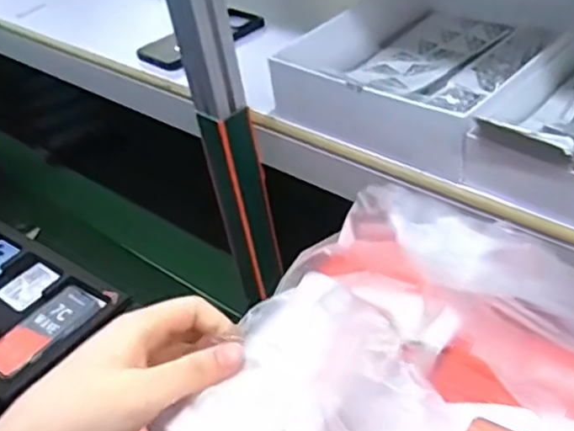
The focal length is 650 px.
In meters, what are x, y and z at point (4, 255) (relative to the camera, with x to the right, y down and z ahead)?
(-0.484, 0.070, 1.154)

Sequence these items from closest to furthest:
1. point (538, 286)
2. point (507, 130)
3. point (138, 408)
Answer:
point (538, 286)
point (138, 408)
point (507, 130)

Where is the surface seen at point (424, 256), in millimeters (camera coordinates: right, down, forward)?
(50, 15, 234)

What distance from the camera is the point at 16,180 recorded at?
1.55 metres

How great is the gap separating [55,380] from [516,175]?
0.39 m

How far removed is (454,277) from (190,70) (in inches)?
19.95

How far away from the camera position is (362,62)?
76.3 centimetres

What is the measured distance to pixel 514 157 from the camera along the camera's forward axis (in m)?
0.52

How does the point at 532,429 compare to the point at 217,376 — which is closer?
the point at 532,429

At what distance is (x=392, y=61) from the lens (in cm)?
76.2

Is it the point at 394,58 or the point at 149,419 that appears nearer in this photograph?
the point at 149,419

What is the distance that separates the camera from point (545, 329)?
0.27m

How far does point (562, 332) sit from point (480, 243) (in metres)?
0.07

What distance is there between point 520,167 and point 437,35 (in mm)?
324

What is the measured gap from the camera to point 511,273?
249 millimetres

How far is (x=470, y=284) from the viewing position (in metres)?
0.24

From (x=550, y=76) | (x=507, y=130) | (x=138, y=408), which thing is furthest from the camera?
(x=550, y=76)

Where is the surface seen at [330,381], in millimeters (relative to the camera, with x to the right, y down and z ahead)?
(19, 72, 277)

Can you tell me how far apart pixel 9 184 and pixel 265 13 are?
0.71 m

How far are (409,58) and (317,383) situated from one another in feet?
1.85

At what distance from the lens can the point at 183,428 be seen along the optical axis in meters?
0.32

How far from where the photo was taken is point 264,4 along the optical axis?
1.55m

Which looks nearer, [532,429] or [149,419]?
[532,429]
